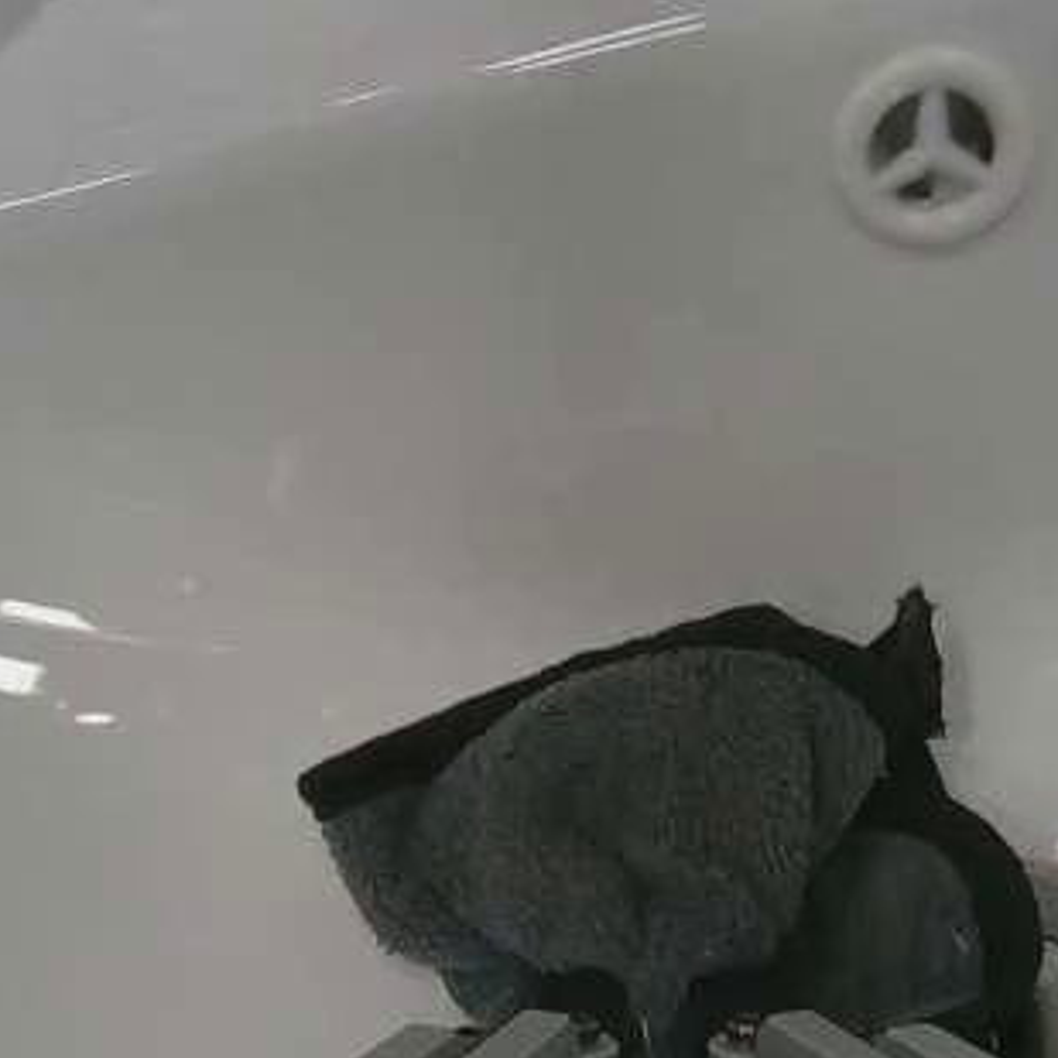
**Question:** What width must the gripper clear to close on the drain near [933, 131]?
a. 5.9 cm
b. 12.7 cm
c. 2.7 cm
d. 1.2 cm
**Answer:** c. 2.7 cm

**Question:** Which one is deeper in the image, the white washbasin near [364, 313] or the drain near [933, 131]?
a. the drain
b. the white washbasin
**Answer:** b. the white washbasin

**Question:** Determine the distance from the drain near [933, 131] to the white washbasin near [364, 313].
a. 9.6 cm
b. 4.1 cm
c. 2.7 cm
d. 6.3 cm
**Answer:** a. 9.6 cm

